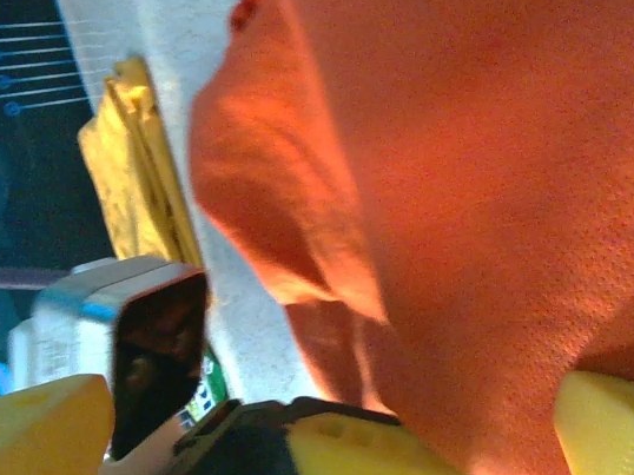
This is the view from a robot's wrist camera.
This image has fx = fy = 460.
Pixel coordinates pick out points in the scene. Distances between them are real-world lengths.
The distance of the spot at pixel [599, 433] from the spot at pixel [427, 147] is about 2.7in.
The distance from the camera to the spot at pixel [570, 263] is 3.6in.
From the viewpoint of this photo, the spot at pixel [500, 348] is 4.3in away.
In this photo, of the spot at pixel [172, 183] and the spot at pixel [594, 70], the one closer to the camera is the spot at pixel [594, 70].
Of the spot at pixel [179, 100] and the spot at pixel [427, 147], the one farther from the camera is the spot at pixel [179, 100].
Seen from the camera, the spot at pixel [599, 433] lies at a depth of 3.1in.
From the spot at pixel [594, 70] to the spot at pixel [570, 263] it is 1.4in.
